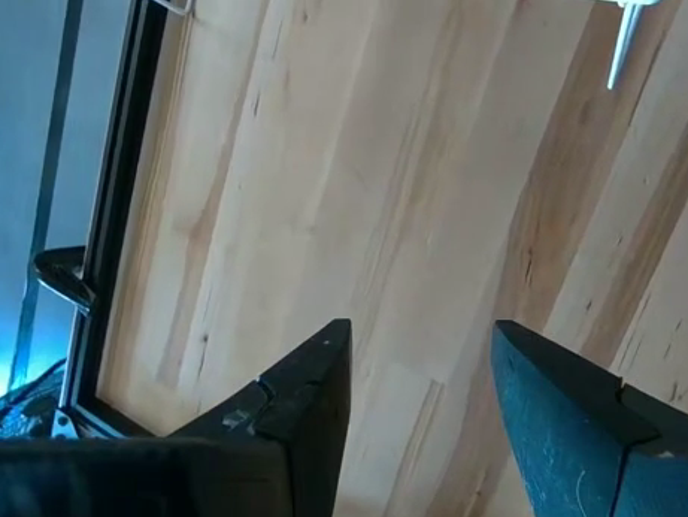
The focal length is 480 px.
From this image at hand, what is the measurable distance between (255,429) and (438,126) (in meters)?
0.289

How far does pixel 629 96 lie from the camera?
268 mm

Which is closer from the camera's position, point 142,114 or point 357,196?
point 357,196

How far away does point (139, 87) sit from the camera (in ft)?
1.373

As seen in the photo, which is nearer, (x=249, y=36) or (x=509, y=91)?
(x=509, y=91)

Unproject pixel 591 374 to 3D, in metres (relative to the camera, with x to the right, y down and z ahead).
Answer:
(0.040, 0.019, 0.075)

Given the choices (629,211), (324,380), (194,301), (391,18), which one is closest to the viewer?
(324,380)

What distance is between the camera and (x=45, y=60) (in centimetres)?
165.4

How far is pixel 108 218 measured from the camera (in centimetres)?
44.4

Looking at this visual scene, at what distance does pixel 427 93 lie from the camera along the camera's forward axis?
1.051 ft

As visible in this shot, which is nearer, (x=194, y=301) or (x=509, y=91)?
(x=509, y=91)

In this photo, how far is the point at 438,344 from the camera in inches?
13.07

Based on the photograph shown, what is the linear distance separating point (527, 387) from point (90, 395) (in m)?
0.501

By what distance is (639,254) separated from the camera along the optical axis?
10.72 inches

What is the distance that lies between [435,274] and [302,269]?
0.344ft

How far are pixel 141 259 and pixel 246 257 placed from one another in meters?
0.116

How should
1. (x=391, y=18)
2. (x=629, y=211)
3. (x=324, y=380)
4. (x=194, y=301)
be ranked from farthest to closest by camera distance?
(x=194, y=301) → (x=391, y=18) → (x=629, y=211) → (x=324, y=380)

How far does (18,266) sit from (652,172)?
81.68 inches

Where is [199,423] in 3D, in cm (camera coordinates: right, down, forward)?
(-1.9, 2.2, 6.5)

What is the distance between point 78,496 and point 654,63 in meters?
0.324

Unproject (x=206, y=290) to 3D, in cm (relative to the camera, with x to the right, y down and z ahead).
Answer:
(-11.5, 2.7, 41.7)

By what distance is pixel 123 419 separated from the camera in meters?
0.471

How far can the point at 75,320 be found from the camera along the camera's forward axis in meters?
0.462
